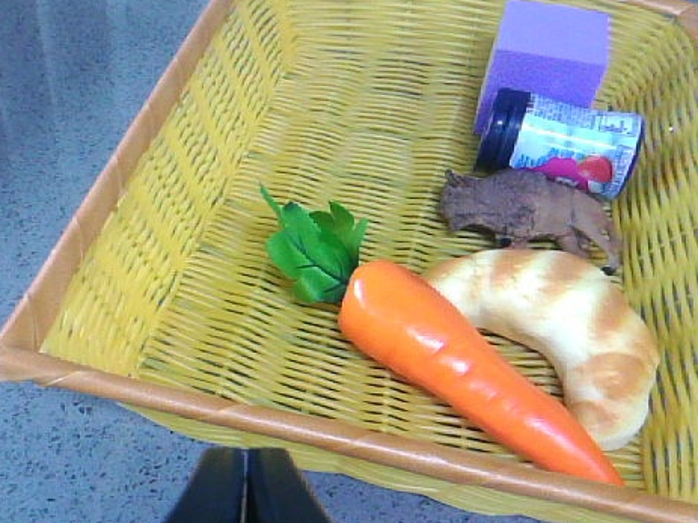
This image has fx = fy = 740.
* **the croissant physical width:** 1.8 in
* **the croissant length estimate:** 3.7 in
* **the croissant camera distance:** 12.5 in
